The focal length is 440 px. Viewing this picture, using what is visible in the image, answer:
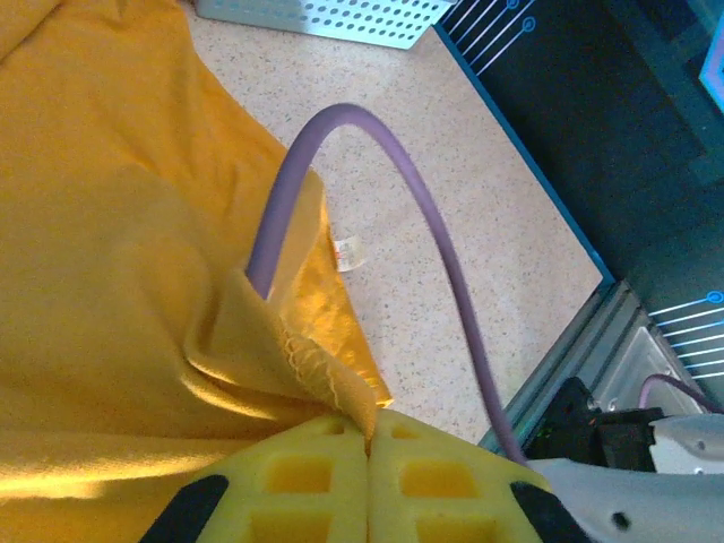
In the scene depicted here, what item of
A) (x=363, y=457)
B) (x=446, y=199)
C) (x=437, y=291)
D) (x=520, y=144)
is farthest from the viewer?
(x=520, y=144)

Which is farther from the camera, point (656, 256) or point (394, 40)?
point (656, 256)

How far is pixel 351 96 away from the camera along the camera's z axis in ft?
1.582

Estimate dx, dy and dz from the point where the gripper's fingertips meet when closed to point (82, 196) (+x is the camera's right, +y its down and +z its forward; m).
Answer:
(-0.186, -0.083, 0.195)

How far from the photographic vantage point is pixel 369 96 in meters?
0.497

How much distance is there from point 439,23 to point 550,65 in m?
0.175

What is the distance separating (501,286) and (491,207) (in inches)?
4.09

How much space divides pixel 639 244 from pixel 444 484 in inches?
25.38

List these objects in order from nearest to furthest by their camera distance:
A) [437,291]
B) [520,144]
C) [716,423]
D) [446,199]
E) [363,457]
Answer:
[363,457] → [716,423] → [437,291] → [446,199] → [520,144]

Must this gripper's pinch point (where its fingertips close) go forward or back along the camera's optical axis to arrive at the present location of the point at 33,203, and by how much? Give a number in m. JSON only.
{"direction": "forward", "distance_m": 0.181}

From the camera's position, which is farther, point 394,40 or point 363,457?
point 394,40

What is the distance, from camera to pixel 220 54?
1.355 ft

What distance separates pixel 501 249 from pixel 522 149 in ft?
0.638

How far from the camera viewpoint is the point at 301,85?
0.451 m

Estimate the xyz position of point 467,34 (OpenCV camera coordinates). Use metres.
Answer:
(0.151, -0.338, 0.625)

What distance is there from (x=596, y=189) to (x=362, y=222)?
372mm

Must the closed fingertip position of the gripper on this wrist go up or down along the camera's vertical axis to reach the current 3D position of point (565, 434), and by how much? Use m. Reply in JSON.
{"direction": "down", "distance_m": 0.120}

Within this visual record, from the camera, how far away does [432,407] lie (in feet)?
1.296

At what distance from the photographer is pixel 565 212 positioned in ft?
2.058

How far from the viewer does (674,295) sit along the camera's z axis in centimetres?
59.6

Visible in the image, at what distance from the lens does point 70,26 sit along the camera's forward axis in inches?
12.96

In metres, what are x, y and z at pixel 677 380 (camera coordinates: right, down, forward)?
(0.427, 0.149, 0.590)

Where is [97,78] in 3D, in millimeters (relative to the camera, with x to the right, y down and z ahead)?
(-198, -144, 326)

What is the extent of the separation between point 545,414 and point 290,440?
17.85 inches

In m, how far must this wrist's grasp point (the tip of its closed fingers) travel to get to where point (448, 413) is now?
0.332

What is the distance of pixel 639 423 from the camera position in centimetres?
32.0

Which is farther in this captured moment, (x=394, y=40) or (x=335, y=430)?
(x=394, y=40)
